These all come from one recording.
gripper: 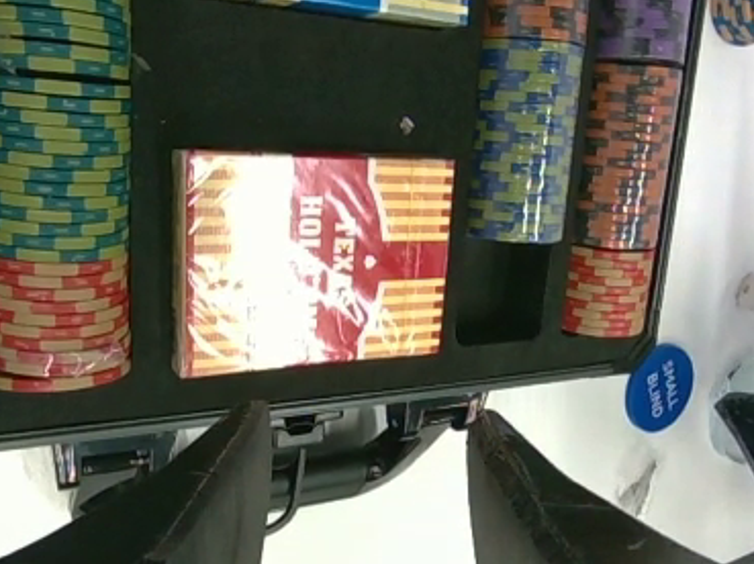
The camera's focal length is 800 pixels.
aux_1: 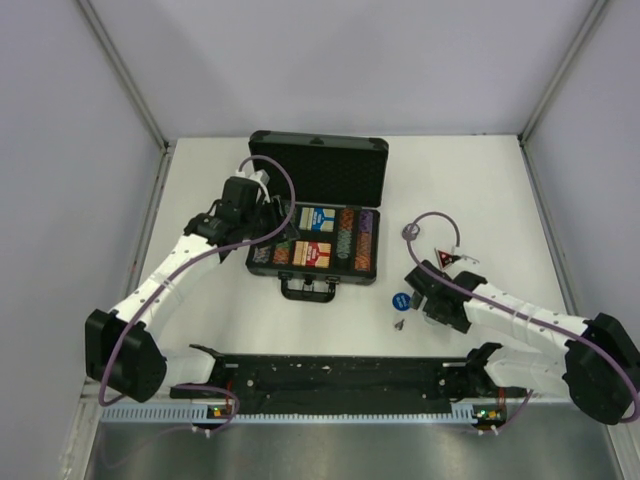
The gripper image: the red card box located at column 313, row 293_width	6.3 centimetres
